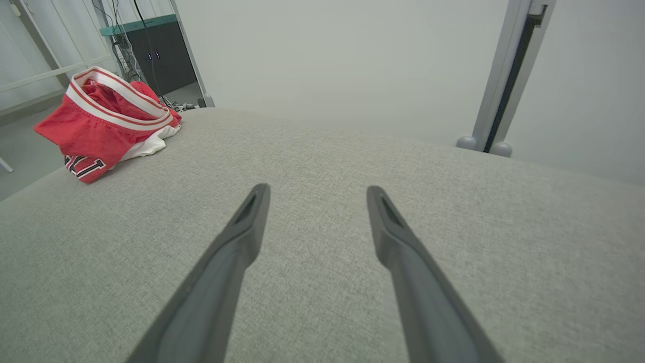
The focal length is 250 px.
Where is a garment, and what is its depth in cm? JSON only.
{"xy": [108, 125], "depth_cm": 32.2}
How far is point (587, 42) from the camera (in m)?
0.375
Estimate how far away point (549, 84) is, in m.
0.433
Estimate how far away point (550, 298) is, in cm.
15.2
